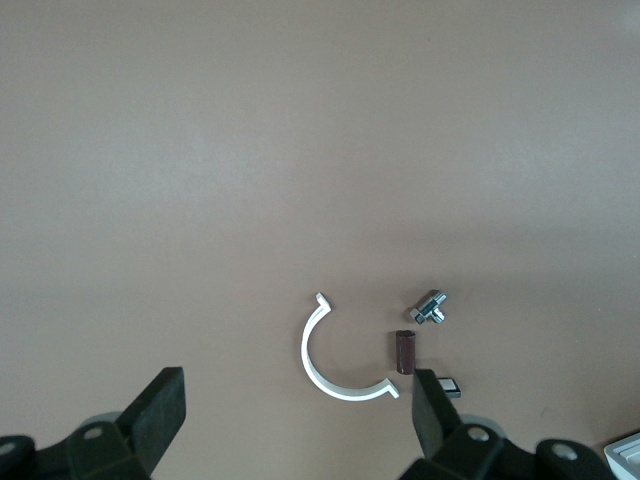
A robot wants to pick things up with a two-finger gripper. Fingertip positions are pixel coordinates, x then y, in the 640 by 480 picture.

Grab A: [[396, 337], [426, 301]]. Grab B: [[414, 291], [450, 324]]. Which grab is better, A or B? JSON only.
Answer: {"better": "B", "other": "finger_hits_object"}

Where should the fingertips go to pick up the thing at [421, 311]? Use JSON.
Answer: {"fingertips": [[419, 294], [443, 323]]}

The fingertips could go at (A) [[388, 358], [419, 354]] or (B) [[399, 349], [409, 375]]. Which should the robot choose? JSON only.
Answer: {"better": "A", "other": "finger_hits_object"}

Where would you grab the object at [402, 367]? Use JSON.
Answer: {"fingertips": [[388, 351], [418, 349]]}

